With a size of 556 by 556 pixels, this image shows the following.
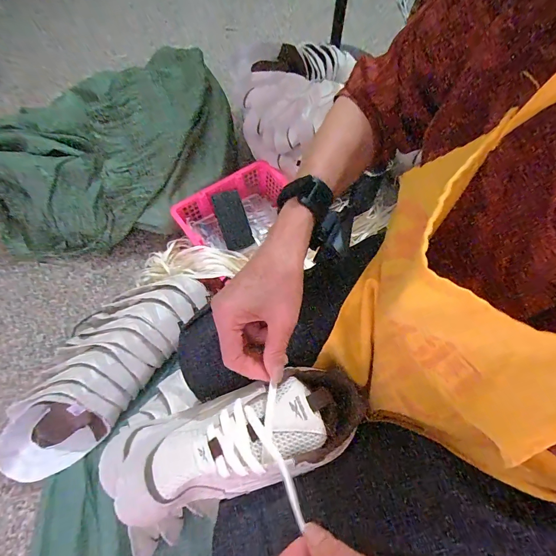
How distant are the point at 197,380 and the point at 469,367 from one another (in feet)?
0.916

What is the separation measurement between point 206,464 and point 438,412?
205 millimetres

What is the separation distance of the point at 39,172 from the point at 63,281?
0.927 ft

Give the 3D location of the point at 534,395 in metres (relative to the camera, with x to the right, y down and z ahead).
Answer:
(0.154, 0.071, 0.197)

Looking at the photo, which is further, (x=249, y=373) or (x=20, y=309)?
(x=20, y=309)

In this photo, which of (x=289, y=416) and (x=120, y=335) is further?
(x=120, y=335)

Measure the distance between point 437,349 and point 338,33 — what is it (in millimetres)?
1122

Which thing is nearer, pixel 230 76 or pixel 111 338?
pixel 111 338

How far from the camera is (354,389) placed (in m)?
0.339

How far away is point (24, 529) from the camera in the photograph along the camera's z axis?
62.1 centimetres

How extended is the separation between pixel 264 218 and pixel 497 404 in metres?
0.787

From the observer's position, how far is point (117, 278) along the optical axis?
89.3 centimetres

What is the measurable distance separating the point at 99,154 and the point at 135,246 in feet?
0.830

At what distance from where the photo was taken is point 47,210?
2.856ft

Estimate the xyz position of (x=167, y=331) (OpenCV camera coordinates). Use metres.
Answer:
(-0.233, 0.114, 0.690)

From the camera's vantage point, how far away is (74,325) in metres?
0.826

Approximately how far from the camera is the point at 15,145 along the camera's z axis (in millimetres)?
800

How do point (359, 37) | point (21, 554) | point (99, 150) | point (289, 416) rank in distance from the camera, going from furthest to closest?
point (359, 37) > point (99, 150) > point (21, 554) > point (289, 416)

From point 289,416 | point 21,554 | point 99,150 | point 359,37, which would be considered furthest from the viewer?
point 359,37

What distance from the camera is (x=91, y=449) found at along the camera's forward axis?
0.670 meters

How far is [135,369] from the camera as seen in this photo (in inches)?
26.32

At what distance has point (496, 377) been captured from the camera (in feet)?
0.716

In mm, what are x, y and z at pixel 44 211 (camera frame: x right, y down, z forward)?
(-628, -177, 877)
